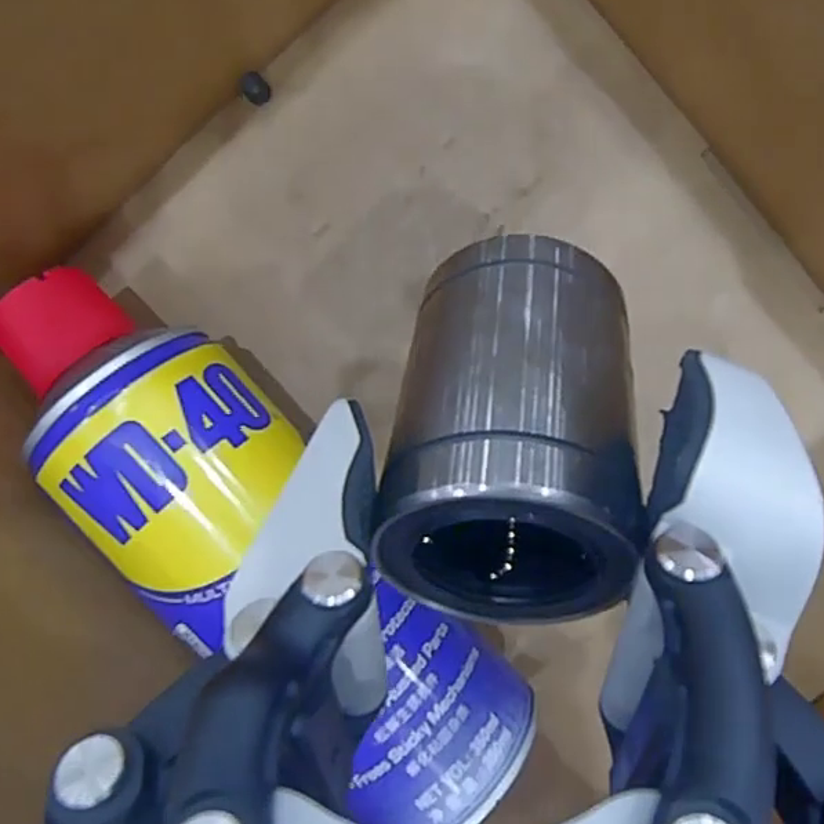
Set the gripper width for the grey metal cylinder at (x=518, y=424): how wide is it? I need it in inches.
About 1.7 in.
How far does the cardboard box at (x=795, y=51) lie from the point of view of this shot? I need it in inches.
It's 5.5 in away.
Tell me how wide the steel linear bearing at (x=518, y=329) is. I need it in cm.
Somewhere near 4.1 cm.
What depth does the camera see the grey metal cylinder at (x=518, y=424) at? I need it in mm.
The grey metal cylinder at (x=518, y=424) sits about 104 mm away.
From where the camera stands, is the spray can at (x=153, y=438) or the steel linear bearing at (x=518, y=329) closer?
The steel linear bearing is in front.
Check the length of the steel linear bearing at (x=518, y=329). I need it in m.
0.073 m or so.
